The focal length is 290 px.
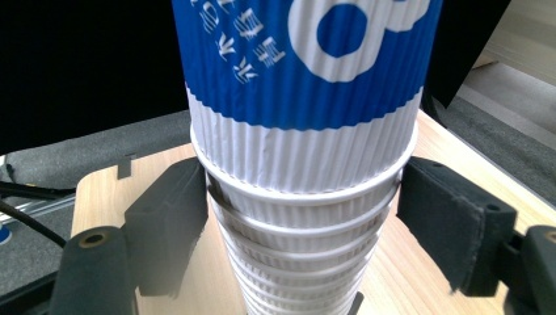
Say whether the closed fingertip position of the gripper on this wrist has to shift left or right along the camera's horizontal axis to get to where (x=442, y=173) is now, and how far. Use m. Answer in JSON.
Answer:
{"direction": "right", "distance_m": 0.039}

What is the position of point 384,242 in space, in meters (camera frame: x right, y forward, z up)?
(0.133, 0.353, -0.106)

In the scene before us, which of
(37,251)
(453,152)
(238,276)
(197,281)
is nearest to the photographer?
(238,276)

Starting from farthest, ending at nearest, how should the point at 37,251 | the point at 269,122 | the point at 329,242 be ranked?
the point at 37,251 → the point at 329,242 → the point at 269,122

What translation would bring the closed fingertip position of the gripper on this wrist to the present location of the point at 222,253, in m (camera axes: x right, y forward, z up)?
(-0.078, 0.242, -0.114)

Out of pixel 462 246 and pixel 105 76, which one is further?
pixel 105 76

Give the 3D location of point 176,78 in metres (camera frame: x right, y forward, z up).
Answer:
(-0.457, 1.286, 0.356)

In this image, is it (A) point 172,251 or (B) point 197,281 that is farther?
(B) point 197,281

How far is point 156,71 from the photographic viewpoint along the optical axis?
123.5 centimetres

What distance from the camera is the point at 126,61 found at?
1159 millimetres

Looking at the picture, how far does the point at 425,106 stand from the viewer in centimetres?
134.4

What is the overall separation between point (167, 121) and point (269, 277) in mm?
1652

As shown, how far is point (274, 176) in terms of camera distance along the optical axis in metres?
0.066

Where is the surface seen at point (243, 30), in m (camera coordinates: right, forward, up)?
(-0.006, 0.049, 0.022)

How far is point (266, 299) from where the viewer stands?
0.119 m

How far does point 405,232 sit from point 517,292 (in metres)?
0.322

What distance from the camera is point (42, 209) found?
4.031 feet

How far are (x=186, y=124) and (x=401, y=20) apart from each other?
1626 mm

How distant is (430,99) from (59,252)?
169.2 cm

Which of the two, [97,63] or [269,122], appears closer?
[269,122]

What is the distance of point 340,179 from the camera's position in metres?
0.067

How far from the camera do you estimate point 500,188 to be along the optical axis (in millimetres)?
400

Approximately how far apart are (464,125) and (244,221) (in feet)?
5.781

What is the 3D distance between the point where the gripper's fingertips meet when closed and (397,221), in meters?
0.309

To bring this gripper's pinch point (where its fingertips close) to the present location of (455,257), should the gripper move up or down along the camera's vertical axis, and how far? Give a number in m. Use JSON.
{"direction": "down", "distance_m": 0.020}

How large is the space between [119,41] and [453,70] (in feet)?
4.508

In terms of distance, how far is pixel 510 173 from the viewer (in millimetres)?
1268
